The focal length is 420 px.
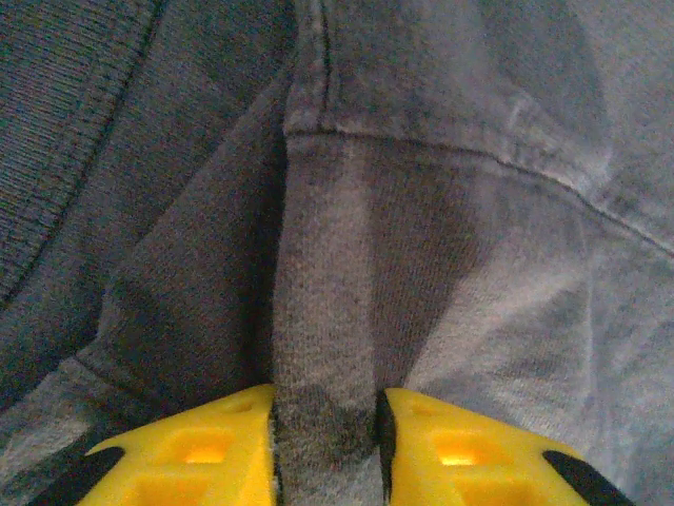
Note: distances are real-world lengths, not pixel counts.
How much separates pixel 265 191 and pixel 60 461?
2.81 inches

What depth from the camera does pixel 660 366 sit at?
114 mm

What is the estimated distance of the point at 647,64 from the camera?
3.99 inches

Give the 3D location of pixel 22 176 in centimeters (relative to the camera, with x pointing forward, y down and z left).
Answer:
(7.5, -1.5, 5.6)

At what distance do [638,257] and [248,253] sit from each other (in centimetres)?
9.9

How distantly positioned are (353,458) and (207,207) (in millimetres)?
58

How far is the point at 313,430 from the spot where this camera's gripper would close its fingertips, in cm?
1.5

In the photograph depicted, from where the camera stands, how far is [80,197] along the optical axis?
7.8cm

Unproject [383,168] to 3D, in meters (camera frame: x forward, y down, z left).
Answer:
(0.083, -0.018, -0.011)

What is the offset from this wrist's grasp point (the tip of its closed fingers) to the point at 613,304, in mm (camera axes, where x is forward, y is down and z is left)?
(16, -22, -75)

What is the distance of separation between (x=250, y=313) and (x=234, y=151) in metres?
0.034

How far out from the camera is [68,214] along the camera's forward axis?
0.078 m

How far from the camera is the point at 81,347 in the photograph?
0.085 meters

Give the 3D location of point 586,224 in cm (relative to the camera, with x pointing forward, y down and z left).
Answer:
(10.0, -0.8, -6.3)

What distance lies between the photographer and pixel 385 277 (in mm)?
87

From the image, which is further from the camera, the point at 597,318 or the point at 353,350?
the point at 597,318

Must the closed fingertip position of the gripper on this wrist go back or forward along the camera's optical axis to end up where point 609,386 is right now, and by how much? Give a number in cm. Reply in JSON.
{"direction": "forward", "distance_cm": 1.9}

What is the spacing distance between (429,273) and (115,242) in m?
0.064

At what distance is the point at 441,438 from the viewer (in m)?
0.070

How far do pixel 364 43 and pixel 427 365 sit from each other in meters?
0.067

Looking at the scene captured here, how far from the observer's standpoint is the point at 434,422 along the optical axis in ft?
0.242

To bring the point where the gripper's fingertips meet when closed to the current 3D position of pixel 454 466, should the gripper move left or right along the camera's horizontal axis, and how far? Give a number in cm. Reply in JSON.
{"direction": "right", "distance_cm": 1.7}

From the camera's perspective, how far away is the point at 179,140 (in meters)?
0.080

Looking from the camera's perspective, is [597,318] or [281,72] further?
[597,318]
